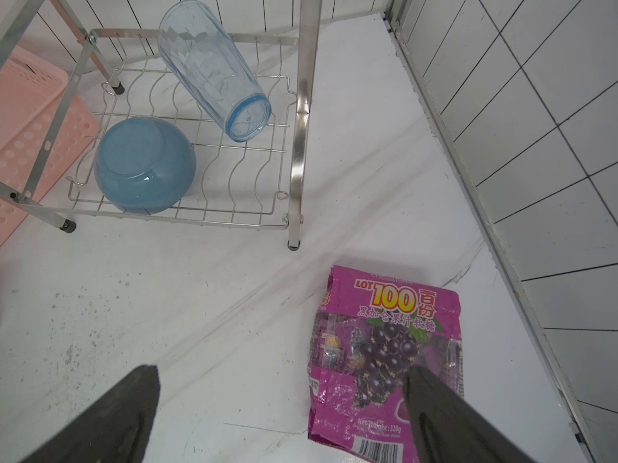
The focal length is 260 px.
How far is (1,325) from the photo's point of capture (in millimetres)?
284

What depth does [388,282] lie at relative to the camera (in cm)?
28.2

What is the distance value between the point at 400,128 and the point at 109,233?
44.4 centimetres

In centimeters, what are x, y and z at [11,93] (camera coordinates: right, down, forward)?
(-49.0, -21.2, 37.9)

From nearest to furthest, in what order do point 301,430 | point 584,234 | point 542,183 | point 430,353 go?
point 430,353
point 301,430
point 584,234
point 542,183

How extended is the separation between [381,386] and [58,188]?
0.479 meters

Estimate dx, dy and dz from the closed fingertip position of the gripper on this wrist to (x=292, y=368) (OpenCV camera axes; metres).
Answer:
(-0.012, 0.096, 0.203)

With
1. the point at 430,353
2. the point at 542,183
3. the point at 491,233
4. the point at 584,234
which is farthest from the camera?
the point at 491,233

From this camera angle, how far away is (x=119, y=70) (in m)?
0.415

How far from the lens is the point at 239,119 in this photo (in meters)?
0.285

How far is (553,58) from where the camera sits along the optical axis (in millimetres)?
302

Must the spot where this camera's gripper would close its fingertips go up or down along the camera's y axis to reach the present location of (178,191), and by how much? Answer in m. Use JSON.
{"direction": "up", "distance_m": 0.093}

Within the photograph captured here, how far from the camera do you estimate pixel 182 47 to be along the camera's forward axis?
0.272m

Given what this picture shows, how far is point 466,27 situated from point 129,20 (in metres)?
0.526

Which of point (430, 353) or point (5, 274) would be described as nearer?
point (430, 353)

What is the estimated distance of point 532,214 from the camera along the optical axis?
356mm

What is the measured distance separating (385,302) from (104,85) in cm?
53.2

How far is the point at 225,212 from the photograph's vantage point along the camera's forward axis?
0.349 meters

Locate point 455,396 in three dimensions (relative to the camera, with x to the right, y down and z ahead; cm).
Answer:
(4.3, 4.5, 8.2)

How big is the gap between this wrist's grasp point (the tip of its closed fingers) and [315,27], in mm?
177

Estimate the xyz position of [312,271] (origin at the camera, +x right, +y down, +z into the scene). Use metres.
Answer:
(0.003, 0.047, 0.334)

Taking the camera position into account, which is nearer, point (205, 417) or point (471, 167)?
point (205, 417)

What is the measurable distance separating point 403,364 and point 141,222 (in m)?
0.353

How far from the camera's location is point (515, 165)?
365mm

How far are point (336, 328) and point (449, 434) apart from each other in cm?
18.8

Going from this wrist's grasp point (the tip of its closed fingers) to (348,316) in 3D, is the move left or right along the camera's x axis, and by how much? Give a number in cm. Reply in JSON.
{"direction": "right", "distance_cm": 4.6}

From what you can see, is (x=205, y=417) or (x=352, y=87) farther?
(x=352, y=87)
